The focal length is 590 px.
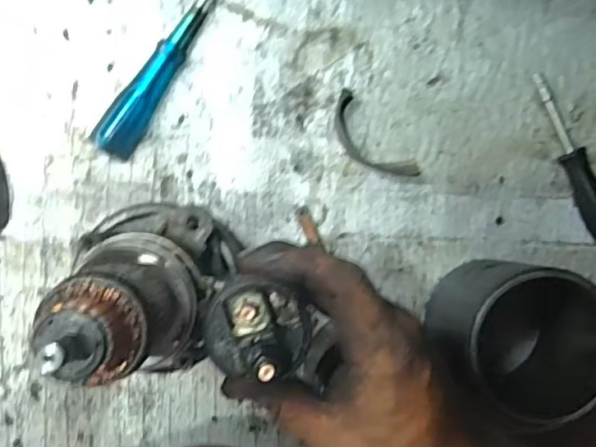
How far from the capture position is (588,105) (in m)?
0.520

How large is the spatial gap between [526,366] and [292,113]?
0.295 metres

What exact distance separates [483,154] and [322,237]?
15.8 cm

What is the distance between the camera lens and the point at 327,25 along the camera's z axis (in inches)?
20.07

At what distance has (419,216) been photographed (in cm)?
51.4

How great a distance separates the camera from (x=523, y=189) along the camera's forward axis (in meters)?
0.518

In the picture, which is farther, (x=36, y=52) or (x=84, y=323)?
(x=36, y=52)

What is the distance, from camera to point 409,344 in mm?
285

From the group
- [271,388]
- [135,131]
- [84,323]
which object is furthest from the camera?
[135,131]

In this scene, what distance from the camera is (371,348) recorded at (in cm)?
27.9

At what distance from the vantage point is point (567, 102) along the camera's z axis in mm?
519

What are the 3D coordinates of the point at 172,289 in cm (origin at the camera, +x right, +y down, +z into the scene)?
(-6.5, 3.5, 30.7)

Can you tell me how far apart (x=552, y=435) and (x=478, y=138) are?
272 millimetres

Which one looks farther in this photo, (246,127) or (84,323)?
(246,127)

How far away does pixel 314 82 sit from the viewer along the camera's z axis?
509 millimetres

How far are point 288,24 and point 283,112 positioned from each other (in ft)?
0.245

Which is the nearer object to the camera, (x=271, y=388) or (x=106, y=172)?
(x=271, y=388)

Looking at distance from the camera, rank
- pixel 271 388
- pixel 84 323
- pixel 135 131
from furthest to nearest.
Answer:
1. pixel 135 131
2. pixel 271 388
3. pixel 84 323

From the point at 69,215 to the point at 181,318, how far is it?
0.237m

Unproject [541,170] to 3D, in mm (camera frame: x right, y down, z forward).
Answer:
(211, -46, 518)

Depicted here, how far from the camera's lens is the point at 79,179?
1.634 ft

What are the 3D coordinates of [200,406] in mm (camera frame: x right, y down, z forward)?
(-84, 157, 504)

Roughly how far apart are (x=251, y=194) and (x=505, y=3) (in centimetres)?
27.2
